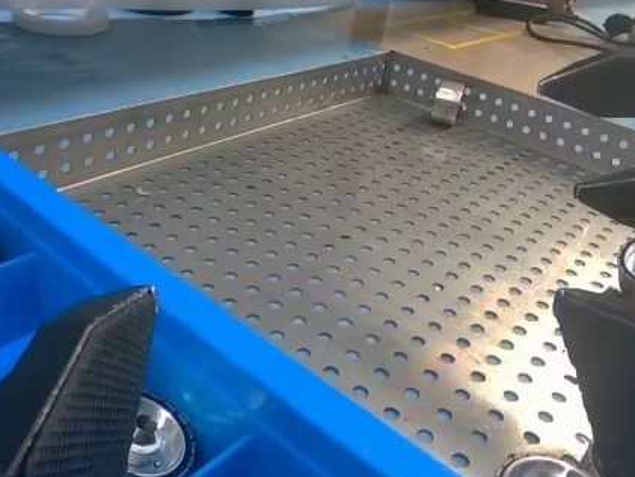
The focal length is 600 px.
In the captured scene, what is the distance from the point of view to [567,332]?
10.4 centimetres

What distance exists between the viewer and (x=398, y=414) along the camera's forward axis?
22.3cm

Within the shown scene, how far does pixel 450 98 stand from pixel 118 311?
454 mm

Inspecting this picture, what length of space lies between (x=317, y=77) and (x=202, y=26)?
0.253m

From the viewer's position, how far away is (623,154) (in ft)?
1.525

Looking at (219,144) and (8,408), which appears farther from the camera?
(219,144)

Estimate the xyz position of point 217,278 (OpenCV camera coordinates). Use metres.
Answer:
(-0.047, 0.019, 0.279)

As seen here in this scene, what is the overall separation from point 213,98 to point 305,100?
0.102m

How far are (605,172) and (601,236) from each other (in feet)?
0.375

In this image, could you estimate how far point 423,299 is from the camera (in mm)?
293

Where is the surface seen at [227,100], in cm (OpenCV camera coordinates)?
(-6.2, -9.4, 40.5)

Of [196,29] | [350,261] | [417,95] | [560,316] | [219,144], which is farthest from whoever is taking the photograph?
[196,29]

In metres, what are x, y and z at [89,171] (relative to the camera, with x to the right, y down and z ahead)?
(-0.133, -0.039, 0.340)

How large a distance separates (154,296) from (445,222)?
0.929ft

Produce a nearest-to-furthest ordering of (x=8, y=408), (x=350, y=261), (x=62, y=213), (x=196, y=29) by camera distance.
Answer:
(x=8, y=408) < (x=62, y=213) < (x=350, y=261) < (x=196, y=29)

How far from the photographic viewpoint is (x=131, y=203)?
32.7 cm

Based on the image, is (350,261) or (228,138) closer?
(350,261)

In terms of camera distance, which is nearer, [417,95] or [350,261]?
[350,261]

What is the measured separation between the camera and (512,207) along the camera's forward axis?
1.298 ft

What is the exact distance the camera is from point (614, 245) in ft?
1.215

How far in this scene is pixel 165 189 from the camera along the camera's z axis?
348 millimetres

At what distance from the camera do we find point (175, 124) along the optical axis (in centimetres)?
37.8

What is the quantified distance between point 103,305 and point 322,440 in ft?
0.239
